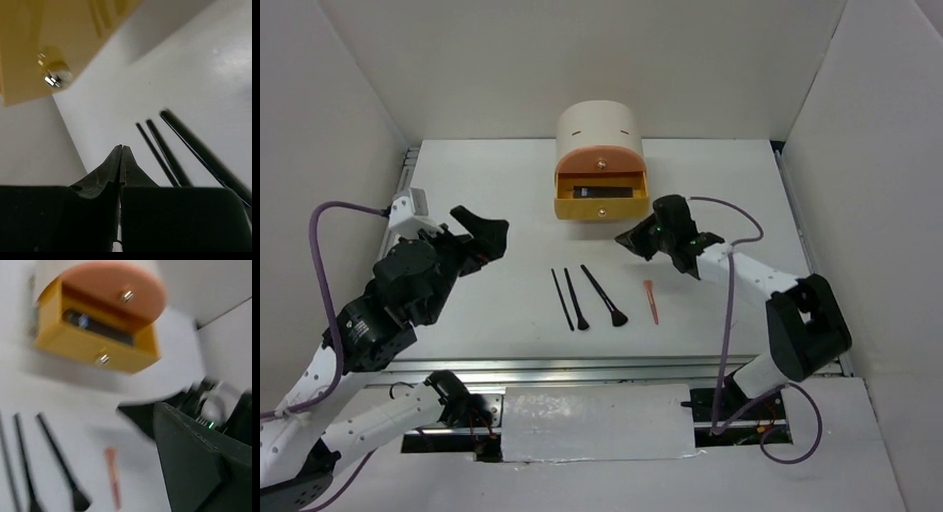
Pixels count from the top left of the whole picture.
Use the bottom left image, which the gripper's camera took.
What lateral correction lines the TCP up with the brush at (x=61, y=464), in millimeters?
left 37 mm
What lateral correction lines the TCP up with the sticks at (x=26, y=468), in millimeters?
left 91 mm
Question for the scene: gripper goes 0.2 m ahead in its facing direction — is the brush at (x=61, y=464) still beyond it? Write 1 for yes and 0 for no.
0
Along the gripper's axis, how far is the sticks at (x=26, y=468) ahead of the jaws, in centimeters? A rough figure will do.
about 10 cm
